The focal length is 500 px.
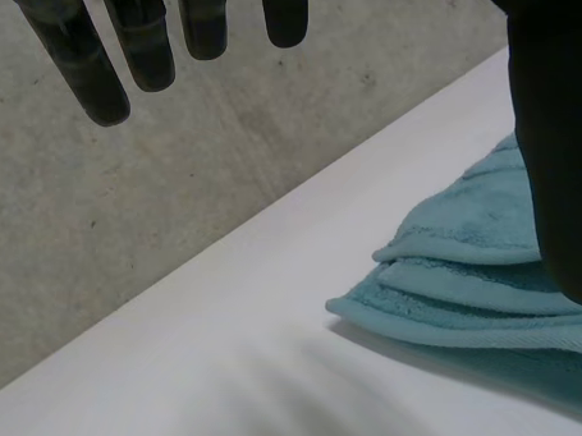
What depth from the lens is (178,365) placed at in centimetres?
39.0

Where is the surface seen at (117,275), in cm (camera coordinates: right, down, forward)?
(-20.8, 6.9, 60.2)

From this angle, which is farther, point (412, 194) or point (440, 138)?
point (440, 138)

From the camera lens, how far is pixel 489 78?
71.9 centimetres

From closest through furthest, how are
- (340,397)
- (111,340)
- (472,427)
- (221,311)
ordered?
(472,427)
(340,397)
(221,311)
(111,340)

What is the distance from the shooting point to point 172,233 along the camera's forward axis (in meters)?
0.63

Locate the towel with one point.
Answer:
[495, 294]

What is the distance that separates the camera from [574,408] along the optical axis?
184 millimetres

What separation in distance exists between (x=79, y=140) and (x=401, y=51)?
18.34 inches

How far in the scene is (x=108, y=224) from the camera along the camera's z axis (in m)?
0.59

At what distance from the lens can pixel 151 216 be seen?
2.017 ft

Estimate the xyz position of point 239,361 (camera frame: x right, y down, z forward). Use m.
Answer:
(-0.035, 0.100, 0.346)

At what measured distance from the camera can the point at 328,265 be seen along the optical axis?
41.6 cm

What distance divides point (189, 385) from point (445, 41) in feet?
2.17

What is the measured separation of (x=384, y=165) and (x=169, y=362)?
1.082 feet

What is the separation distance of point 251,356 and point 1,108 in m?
0.40

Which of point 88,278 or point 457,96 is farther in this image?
point 457,96

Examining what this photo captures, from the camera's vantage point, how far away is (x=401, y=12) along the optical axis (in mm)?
743
